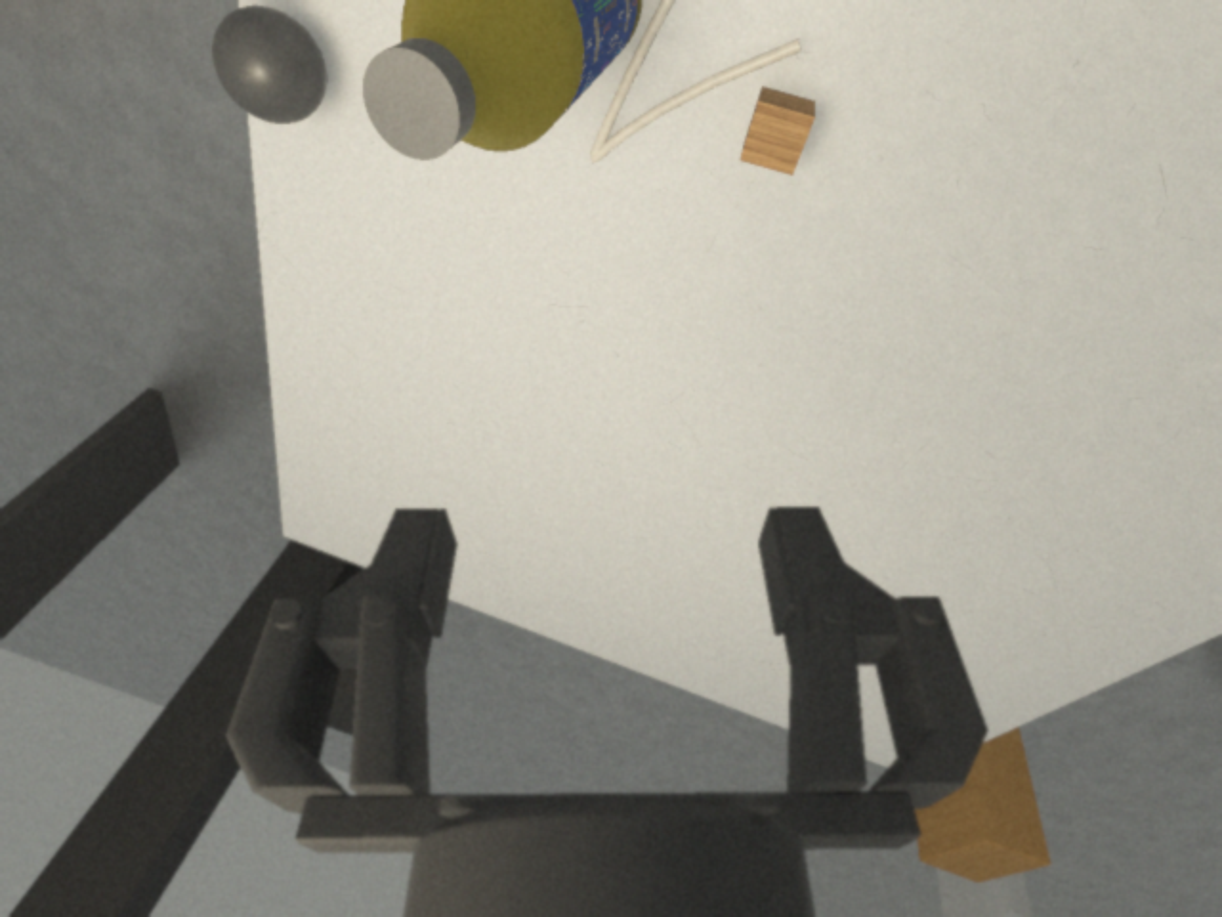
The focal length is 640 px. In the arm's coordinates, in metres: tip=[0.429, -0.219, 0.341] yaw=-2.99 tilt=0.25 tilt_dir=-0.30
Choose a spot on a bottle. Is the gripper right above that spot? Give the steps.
Bottle: pixel (489, 69)
Going straight down, the gripper lands at: (737, 92)
Gap right in the image ≈ -0.070 m
Gap up in the image ≈ 0.045 m
Image right, in the arm's axes = (cos(yaw), sin(yaw)) = (cos(-2.99), sin(-2.99)) = (-0.989, -0.151)
Image up, in the arm's axes = (-sin(yaw), cos(yaw)) = (0.151, -0.989)
Move = gap right × image right + gap up × image up = -0.070 × (-0.989, -0.151) + 0.045 × (0.151, -0.989) = (0.076, -0.034) m
Target = tip + move = (0.429, -0.219) + (0.076, -0.034) = (0.505, -0.253) m
Length of the move = √(0.076² + (-0.034)²) = 0.083 m
Lined up (within 0.02 m)? 0.083 ≥ 0.02, so no
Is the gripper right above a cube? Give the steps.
Cube: pixel (778, 130)
Going straight down, the gripper lands at: (737, 92)
Gap right in the image ≈ 0.024 m
Gap up in the image ≈ -0.009 m
Image right, in the arm's axes = (cos(yaw), sin(yaw)) = (cos(-2.99), sin(-2.99)) = (-0.989, -0.151)
Image up, in the arm's axes = (-sin(yaw), cos(yaw)) = (0.151, -0.989)
Move = gap right × image right + gap up × image up = 0.024 × (-0.989, -0.151) + (-0.009) × (0.151, -0.989) = (-0.025, 0.005) m
Target = tip + move = (0.429, -0.219) + (-0.025, 0.005) = (0.404, -0.214) m
Length of the move = √((-0.025)² + 0.005²) = 0.025 m
Lined up (within 0.02 m)? 0.025 ≥ 0.02, so no
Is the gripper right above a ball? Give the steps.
Ball: pixel (270, 63)
Going straight down, the gripper lands at: (737, 92)
Gap right in the image ≈ -0.242 m
Gap up in the image ≈ 0.012 m
Image right, in the arm's axes = (cos(yaw), sin(yaw)) = (cos(-2.99), sin(-2.99)) = (-0.989, -0.151)
Image up, in the arm's axes = (-sin(yaw), cos(yaw)) = (0.151, -0.989)
Move = gap right × image right + gap up × image up = -0.242 × (-0.989, -0.151) + 0.012 × (0.151, -0.989) = (0.241, 0.025) m
Target = tip + move = (0.429, -0.219) + (0.241, 0.025) = (0.670, -0.194) m
Length of the move = √(0.241² + 0.025²) = 0.242 m
Lined up (within 0.02 m)? 0.242 ≥ 0.02, so no
